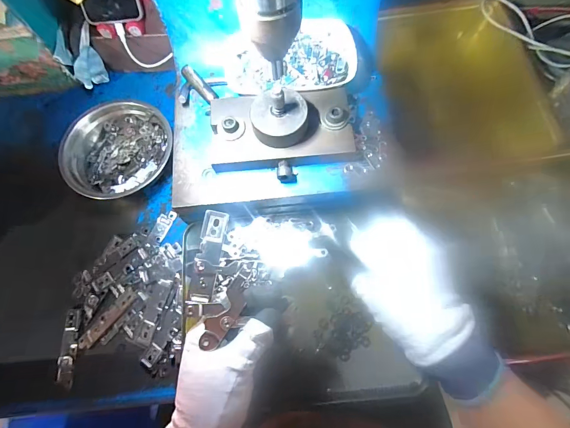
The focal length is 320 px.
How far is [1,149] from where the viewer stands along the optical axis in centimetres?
52.0

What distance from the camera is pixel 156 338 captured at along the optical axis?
0.39 meters

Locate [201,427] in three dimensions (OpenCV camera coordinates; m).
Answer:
(-0.059, 0.152, 0.231)

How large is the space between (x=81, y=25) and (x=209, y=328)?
1.504ft

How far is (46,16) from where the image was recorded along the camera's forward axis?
42.0 cm

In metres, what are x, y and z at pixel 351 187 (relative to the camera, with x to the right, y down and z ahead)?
(0.072, -0.029, 0.350)

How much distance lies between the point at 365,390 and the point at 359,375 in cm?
1.5

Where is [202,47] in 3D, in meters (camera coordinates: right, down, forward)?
(-0.100, -0.200, 0.390)

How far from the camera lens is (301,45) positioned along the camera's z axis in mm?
366

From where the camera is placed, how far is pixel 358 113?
1.212ft

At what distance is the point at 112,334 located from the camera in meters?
0.40

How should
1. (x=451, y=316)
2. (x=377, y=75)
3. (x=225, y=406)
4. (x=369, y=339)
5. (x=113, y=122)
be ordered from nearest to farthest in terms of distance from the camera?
(x=225, y=406) → (x=451, y=316) → (x=369, y=339) → (x=377, y=75) → (x=113, y=122)

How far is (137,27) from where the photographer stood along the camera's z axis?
0.44 meters

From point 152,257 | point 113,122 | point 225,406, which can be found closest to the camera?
point 225,406

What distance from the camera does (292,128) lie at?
31.9 cm

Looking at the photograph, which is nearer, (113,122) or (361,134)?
(361,134)

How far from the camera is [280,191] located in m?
0.35

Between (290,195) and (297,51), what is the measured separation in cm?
16.4

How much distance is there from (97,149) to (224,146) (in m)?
0.24

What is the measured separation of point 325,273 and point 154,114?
31.9 centimetres

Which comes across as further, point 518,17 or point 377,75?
point 518,17

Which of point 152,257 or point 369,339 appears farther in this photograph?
point 152,257

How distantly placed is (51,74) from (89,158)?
153 mm
